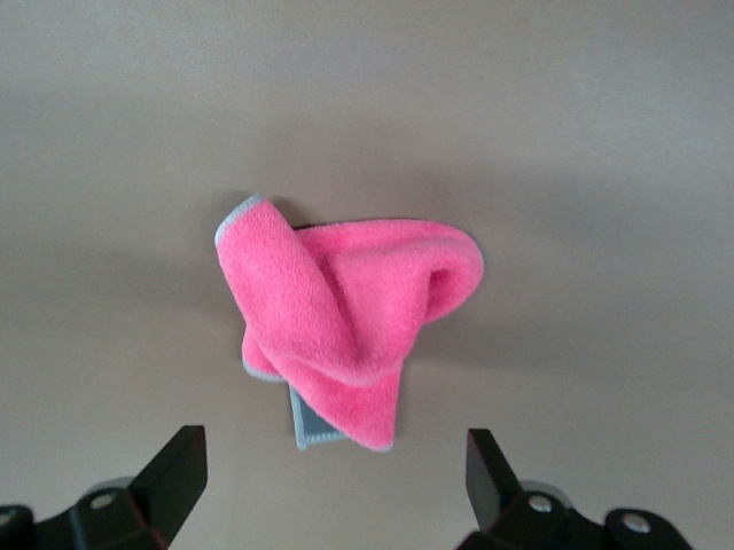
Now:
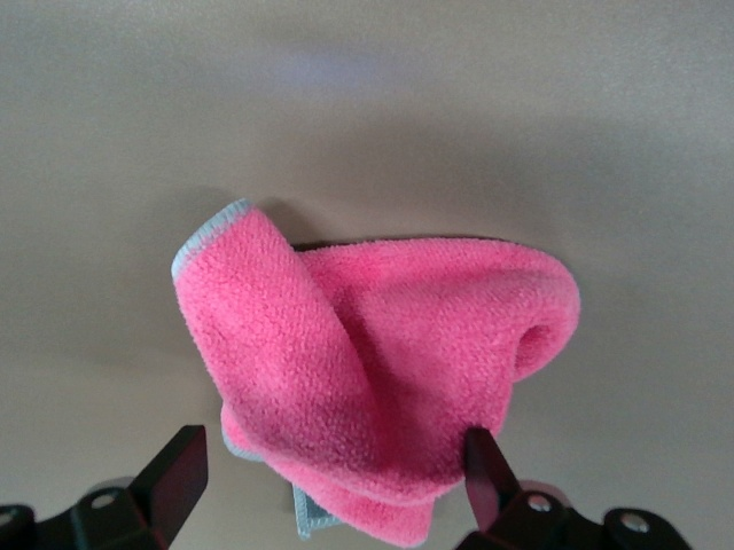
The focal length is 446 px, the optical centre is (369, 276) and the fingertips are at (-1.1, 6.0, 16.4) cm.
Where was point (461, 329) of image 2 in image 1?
[394, 269]
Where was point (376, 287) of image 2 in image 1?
[344, 251]
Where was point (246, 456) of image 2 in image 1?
[259, 376]
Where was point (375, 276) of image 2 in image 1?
[344, 245]
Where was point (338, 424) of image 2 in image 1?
[316, 327]
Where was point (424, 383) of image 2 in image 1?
[373, 305]
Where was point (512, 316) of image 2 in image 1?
[423, 259]
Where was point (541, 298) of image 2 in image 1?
[444, 250]
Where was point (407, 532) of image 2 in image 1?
[374, 434]
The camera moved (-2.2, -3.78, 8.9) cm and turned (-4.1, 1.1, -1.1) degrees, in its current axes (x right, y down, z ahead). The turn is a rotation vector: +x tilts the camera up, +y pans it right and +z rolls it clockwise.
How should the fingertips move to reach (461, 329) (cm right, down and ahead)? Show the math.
Same point in image 1: (394, 269)
Lens distortion: small
Corrected for the turn = (394, 269) rotated by (4.1, -1.1, 1.1) degrees = (386, 237)
Shift in y = 237 - 329 = -92 px
Pixels from centre = 237 - 276 = -39 px
Depth = (focal length · move down - pixels from centre · move ahead) / shift = (446 · (-3.78) - (-39) · 8.9) / (-92) = (-1685.88 - (-347.1)) / (-92) = -1338.78 / (-92) = 14.6 cm
Right of the camera = (x - centre x) · depth / focal length = (461 - 369) · 14.6 / 446 = 3.0 cm
Down from the camera = (y - centre y) · depth / focal length = (329 - 276) · 14.6 / 446 = 1.7 cm
From the fingertips = (right, down, depth) - fingertips = (3.0, 1.7, 14.6) - (-1.1, 6.0, 16.4) = (4.1, -4.3, -1.8) cm
Between the fingers? no
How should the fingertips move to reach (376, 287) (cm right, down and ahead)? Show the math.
Same point in image 1: (344, 251)
Lens distortion: small
Corrected for the turn = (344, 251) rotated by (4.1, -1.1, 1.1) degrees = (336, 218)
Shift in y = 218 - 287 = -69 px
Pixels from centre = 218 - 276 = -58 px
Depth = (focal length · move down - pixels from centre · move ahead) / shift = (446 · (-3.78) - (-58) · 8.9) / (-69) = (-1685.88 - (-516.2)) / (-69) = -1169.68 / (-69) = 17.0 cm
Right of the camera = (x - centre x) · depth / focal length = (376 - 369) · 17.0 / 446 = 0.3 cm
Down from the camera = (y - centre y) · depth / focal length = (287 - 276) · 17.0 / 446 = 0.4 cm
From the fingertips = (right, down, depth) - fingertips = (0.3, 0.4, 17.0) - (-1.1, 6.0, 16.4) = (1.4, -5.6, 0.6) cm
Between the fingers? no
